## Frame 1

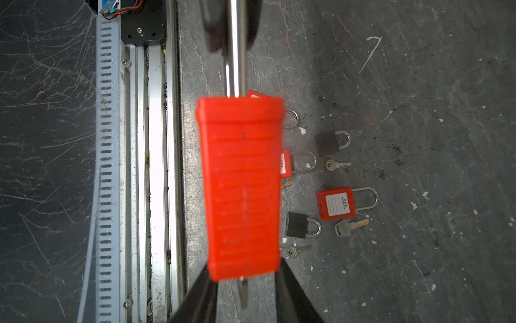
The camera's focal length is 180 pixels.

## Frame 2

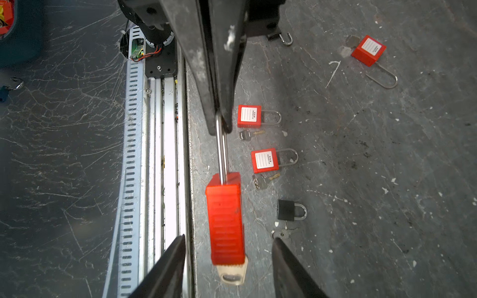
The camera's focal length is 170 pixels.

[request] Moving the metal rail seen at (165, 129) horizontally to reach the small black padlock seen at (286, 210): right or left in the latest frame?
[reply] right
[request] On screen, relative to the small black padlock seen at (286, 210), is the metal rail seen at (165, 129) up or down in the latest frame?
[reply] up
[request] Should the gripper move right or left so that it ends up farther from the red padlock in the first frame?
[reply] left
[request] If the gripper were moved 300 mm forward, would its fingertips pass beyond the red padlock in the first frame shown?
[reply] yes
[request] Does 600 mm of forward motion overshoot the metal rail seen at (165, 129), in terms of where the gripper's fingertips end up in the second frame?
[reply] yes
